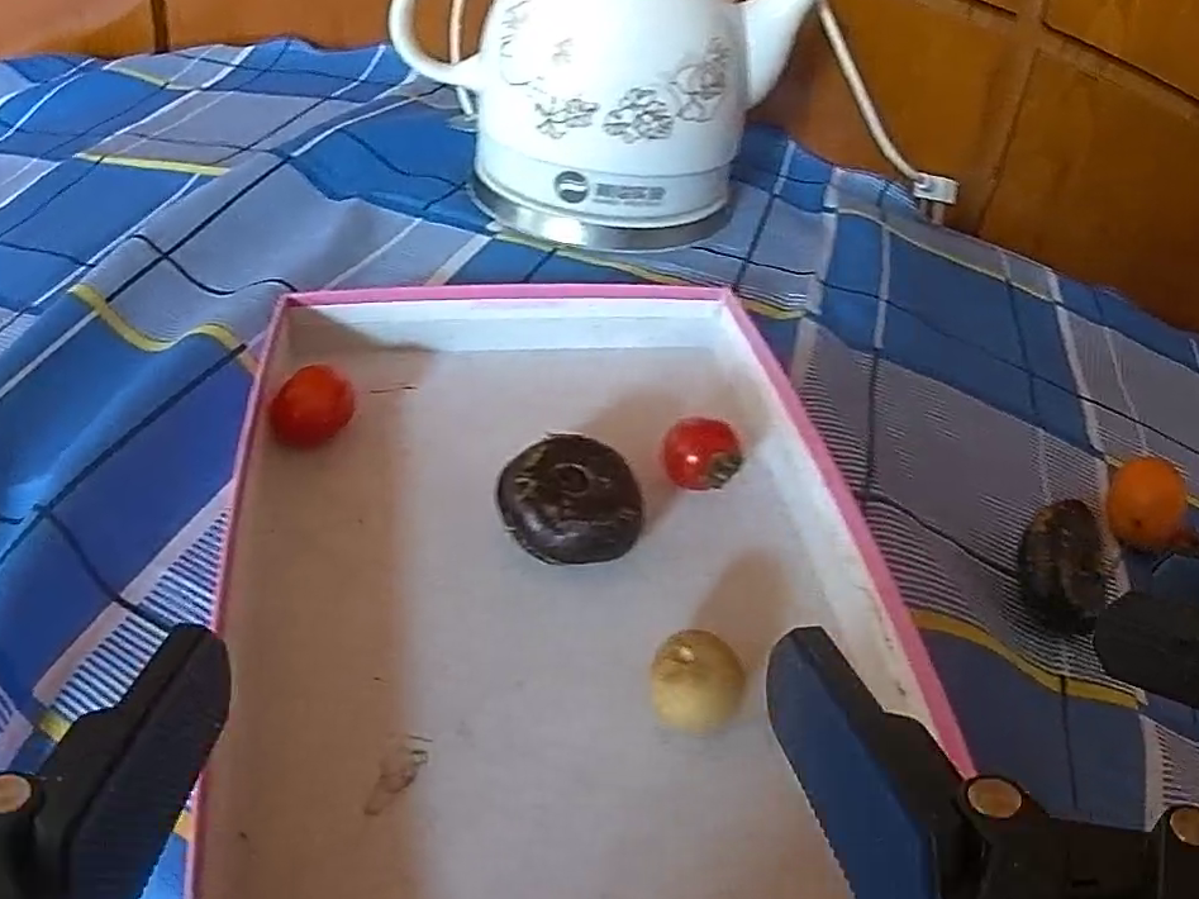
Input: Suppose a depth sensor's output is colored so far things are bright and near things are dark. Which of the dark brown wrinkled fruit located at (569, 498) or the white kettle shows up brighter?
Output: the white kettle
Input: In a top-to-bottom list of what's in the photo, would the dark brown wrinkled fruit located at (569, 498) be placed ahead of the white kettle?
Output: no
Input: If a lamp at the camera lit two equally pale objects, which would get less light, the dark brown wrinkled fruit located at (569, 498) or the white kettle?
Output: the white kettle
